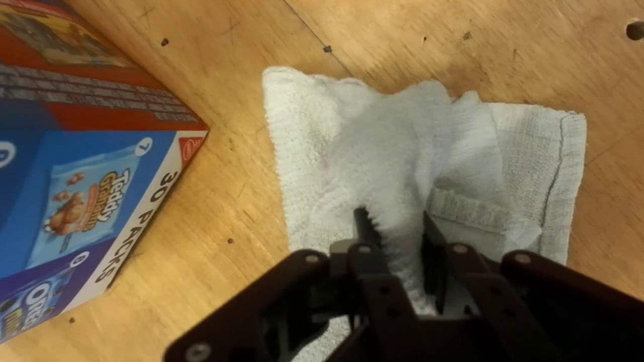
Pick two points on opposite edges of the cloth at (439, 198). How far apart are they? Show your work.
Physical span ≈ 16.6 cm
Opposite edges: (280, 183), (572, 211)
Span in the image = √((572 - 280)² + (211 - 183)²) = 293 px
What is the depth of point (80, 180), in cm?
17.3
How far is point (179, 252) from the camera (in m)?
0.277
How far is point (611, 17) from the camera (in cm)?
19.1
